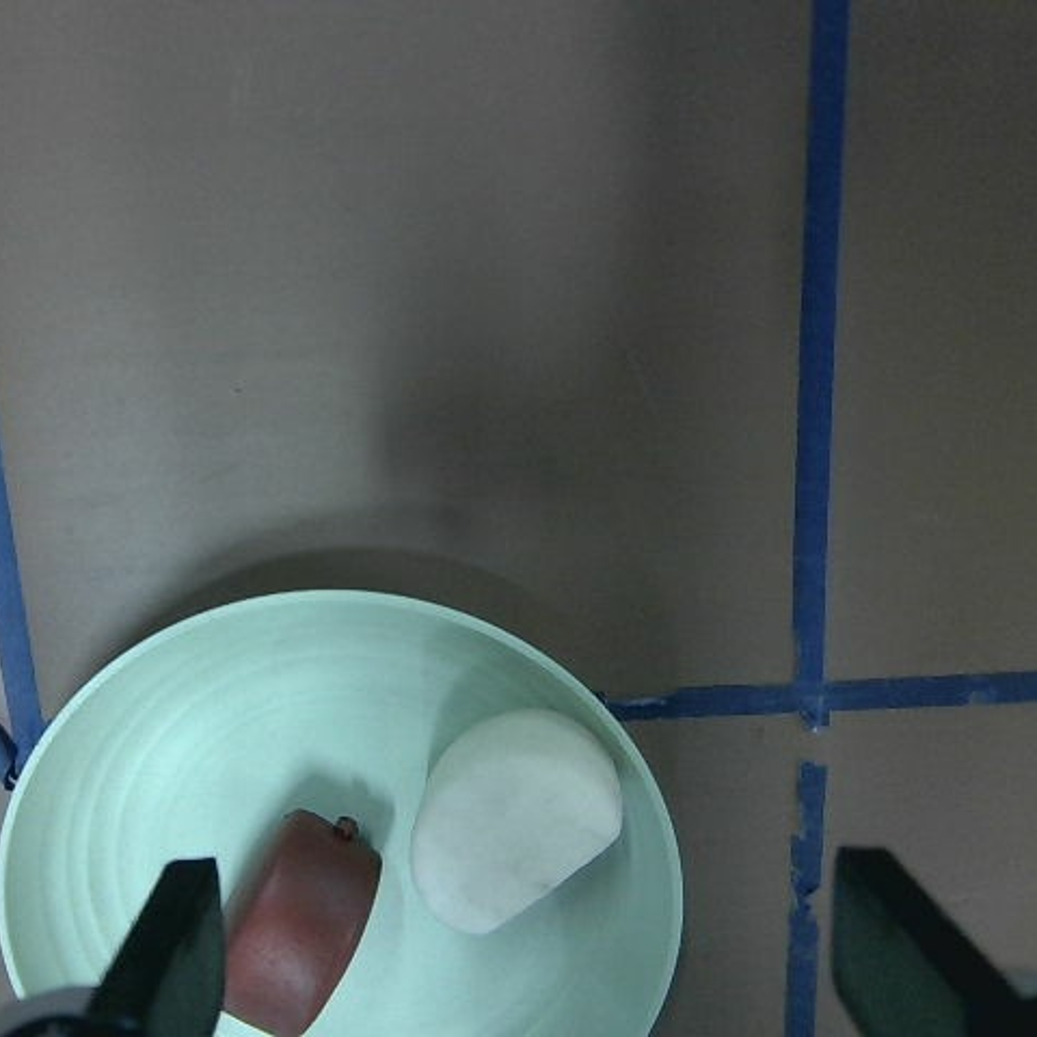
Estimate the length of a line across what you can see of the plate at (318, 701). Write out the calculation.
Physical size ≈ 18.8 cm
Opposite edges: (7, 813), (666, 813)
Apparent size = 666 - 7 = 659 px
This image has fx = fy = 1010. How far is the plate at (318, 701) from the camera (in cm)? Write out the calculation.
Depth = focal length · physical size / apparent size = 1010 · 18.8 / 659 = 28.8 cm
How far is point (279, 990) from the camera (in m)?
0.280
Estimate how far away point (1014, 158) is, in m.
0.269
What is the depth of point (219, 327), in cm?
28.2
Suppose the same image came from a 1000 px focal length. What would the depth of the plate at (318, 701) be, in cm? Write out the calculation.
Depth = focal length · physical size / apparent size = 1000 · 18.8 / 659 = 28.5 cm
